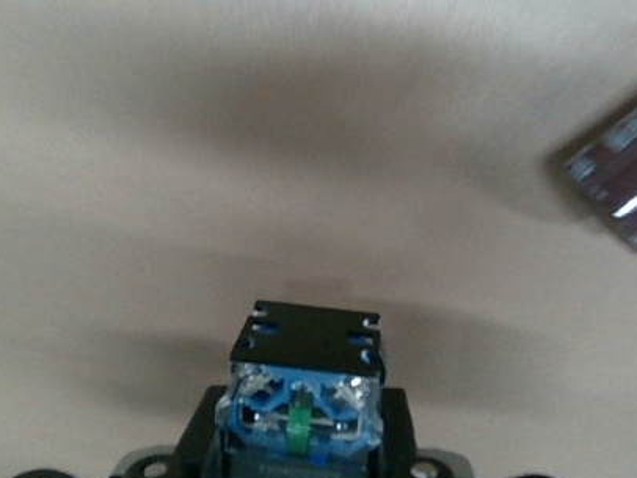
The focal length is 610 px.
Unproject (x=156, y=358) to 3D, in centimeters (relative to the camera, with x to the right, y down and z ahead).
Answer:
(-5.0, 3.6, 19.2)

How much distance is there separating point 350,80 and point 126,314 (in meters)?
0.10

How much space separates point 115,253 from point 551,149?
127 millimetres

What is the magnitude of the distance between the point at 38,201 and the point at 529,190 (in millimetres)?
139

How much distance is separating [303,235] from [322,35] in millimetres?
56

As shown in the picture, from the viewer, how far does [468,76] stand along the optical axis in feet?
0.51

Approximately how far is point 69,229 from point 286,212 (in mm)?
63

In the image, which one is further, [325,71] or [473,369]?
[473,369]

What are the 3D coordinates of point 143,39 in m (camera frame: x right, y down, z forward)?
(-0.046, -0.053, 0.159)

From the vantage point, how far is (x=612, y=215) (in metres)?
0.14

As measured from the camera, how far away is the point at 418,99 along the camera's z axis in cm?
15.9

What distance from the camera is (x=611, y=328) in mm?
178

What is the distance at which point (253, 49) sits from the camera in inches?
6.22

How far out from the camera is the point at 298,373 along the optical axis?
13.3 cm

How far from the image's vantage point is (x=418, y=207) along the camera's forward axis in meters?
0.17

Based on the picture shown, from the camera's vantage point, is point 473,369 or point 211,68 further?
point 473,369

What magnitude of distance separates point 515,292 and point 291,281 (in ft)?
0.22

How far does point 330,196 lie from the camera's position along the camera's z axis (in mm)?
170

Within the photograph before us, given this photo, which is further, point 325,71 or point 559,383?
point 559,383

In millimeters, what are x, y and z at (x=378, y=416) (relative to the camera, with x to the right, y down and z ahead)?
(14, 39, 137)

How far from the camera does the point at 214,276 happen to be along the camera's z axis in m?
0.18
